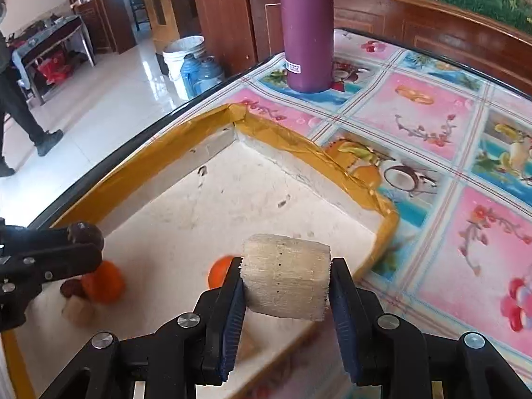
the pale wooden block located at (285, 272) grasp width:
1.3 in
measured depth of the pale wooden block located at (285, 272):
4.0 in
